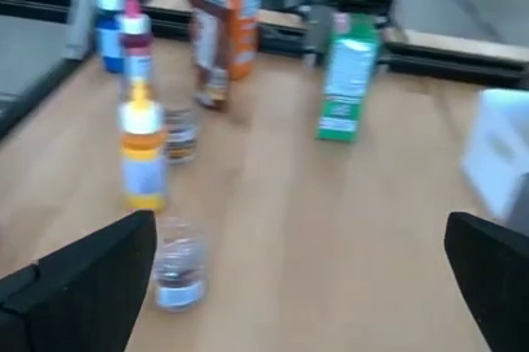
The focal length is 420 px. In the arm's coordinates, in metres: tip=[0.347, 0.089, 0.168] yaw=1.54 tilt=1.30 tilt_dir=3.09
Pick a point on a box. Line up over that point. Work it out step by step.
Box: at (355, 38)
Going straight down, the gripper lands: below the image
Gap right in the image ≈ 0.080 m
Gap up in the image ≈ 0.317 m
Image right, in the arm's axes = (cos(yaw), sin(yaw)) = (cos(1.54), sin(1.54)) = (0.031, 1.000)
Image up, in the arm's axes = (-sin(yaw), cos(yaw)) = (-1.000, 0.031)
Move = gap right × image right + gap up × image up = 0.080 × (0.031, 1.000) + 0.317 × (-1.000, 0.031) = (-0.315, 0.090) m
New position = tip + move = (0.347, 0.089) + (-0.315, 0.090) = (0.032, 0.179) m
Distance to move = √((-0.315)² + 0.090²) = 0.328 m
Lined up before the move (within 0.02 m)? 0.328 ≥ 0.02, so no
